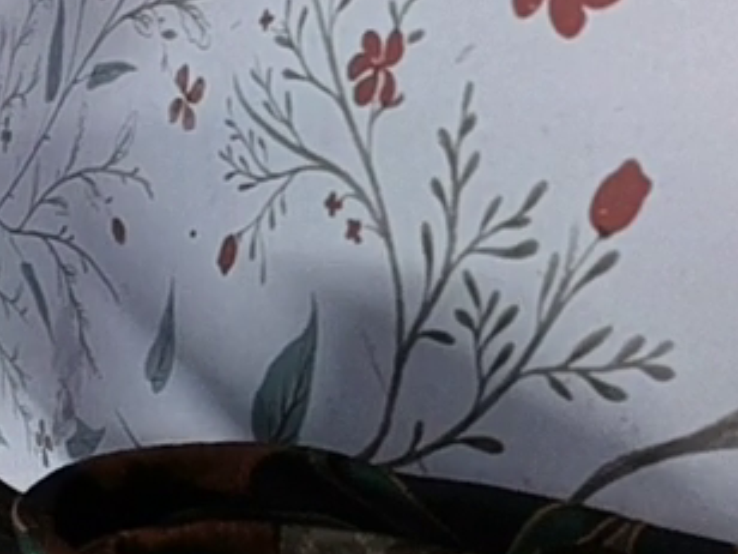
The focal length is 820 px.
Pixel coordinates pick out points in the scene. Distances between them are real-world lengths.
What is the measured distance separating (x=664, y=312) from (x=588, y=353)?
12mm

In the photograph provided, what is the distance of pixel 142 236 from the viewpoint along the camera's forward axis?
0.18 meters

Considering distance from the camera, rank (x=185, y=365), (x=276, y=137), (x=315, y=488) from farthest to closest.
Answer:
(x=185, y=365) → (x=276, y=137) → (x=315, y=488)

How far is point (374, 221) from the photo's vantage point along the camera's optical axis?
0.402 ft

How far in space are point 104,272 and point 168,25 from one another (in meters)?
0.06

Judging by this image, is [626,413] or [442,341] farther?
[442,341]

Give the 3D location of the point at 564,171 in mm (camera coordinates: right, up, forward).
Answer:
(24, 13, 97)

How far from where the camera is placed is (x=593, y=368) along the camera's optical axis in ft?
0.31

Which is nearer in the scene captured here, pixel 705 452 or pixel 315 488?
pixel 705 452

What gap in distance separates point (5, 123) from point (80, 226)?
0.261 feet

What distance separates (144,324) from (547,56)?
0.383ft

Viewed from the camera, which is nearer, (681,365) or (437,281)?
(681,365)

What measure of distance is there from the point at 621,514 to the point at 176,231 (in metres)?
0.11

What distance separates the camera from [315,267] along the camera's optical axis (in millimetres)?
133

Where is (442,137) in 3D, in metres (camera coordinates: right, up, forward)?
(0.010, 0.019, 0.112)

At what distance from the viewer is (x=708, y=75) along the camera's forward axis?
0.08 meters

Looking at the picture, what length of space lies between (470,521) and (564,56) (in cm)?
6.1

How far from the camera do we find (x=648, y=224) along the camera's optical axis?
0.09m

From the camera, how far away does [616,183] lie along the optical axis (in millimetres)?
91

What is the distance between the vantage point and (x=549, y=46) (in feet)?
0.32

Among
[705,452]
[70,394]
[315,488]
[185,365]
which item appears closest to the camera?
[705,452]

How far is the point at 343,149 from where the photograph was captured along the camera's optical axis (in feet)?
0.42

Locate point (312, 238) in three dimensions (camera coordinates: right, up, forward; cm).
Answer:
(-0.9, 0.6, 13.4)
